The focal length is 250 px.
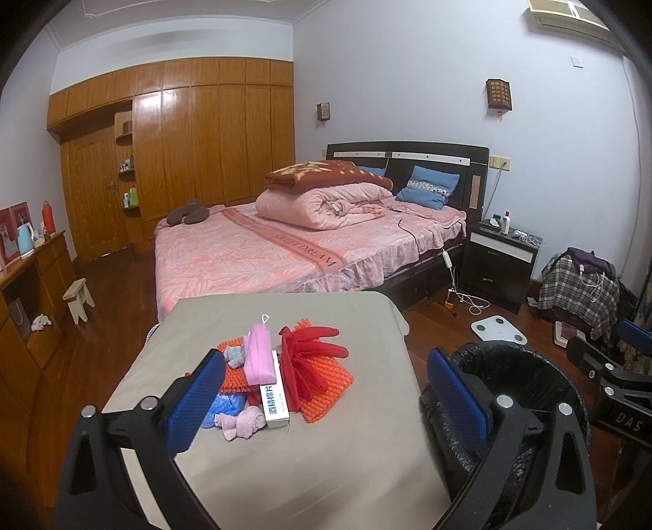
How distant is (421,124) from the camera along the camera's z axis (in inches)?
68.89

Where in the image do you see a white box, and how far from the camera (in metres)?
[275, 402], 0.287 metres

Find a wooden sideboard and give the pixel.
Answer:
(27,302)

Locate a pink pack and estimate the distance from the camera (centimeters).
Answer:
(258, 354), 31.4 centimeters

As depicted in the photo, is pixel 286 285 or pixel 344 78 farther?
pixel 344 78

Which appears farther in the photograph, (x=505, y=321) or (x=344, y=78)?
(x=344, y=78)

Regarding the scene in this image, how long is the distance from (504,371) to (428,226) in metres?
1.17

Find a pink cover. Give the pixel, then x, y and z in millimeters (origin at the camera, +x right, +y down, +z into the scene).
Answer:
[284,253], at (-176, -105, 1046)

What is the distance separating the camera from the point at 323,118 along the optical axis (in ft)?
8.54

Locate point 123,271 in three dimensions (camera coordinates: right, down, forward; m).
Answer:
(-2.255, -0.076, 2.107)

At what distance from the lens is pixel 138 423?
0.174ft

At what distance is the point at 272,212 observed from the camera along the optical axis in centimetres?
145.7

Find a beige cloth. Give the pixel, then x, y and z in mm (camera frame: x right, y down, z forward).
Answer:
(326,456), at (0, 232, 265)

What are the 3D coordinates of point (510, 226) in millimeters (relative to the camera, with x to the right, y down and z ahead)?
(1352, -381, 1435)

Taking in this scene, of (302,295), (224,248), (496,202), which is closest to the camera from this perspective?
(302,295)

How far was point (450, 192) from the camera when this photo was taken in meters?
1.60

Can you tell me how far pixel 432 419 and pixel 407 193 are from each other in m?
1.78

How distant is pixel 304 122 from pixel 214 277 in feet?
9.93

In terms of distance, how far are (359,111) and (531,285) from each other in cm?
232.1

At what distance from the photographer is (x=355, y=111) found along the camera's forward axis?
2.26 meters

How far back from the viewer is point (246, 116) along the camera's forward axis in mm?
2720

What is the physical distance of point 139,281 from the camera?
6.299ft
